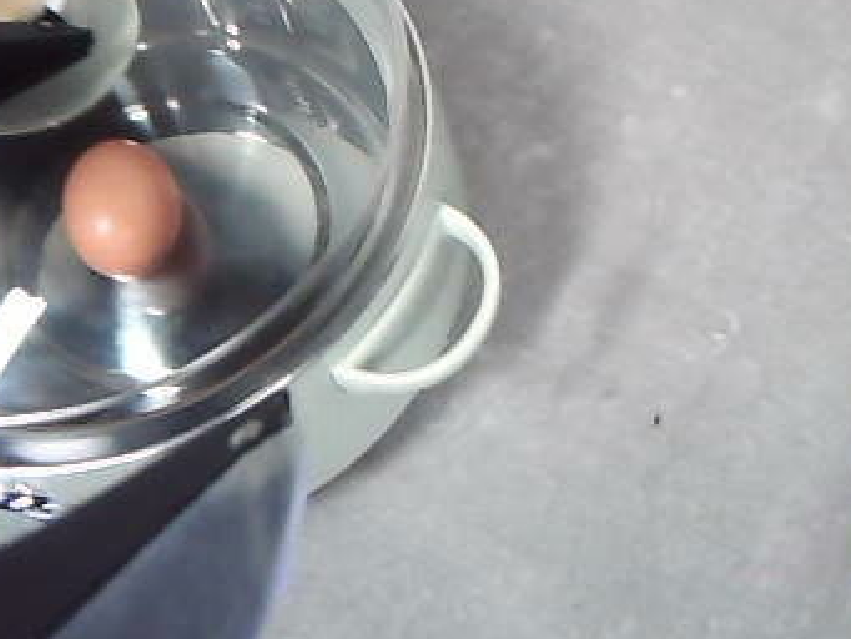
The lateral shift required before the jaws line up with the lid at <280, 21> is thirteen centimetres to the left.
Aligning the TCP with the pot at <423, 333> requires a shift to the left.
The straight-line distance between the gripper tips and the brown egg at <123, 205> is thirty-four centimetres.
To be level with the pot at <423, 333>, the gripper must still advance twenty-four centimetres.
